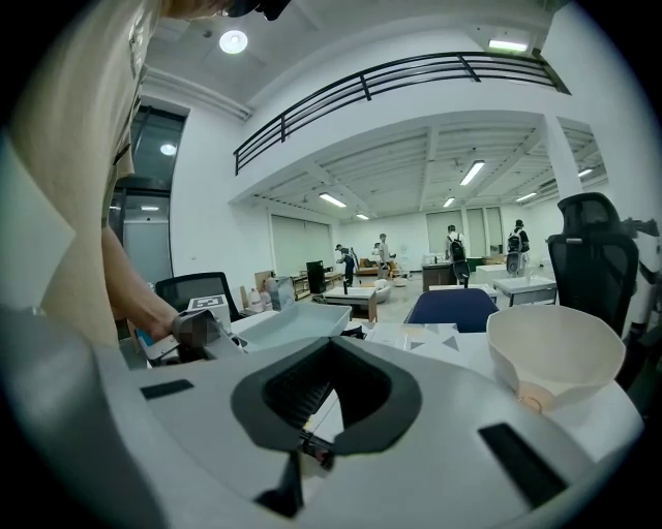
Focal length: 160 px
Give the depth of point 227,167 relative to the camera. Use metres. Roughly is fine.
Roughly 2.69m.
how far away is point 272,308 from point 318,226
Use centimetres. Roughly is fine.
Best guess: 328cm.
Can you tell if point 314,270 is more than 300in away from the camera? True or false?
False.
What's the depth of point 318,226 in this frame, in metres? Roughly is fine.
That's 5.46m.
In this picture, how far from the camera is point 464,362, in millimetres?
It's roughly 244mm from the lens.
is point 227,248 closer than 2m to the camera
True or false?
False.
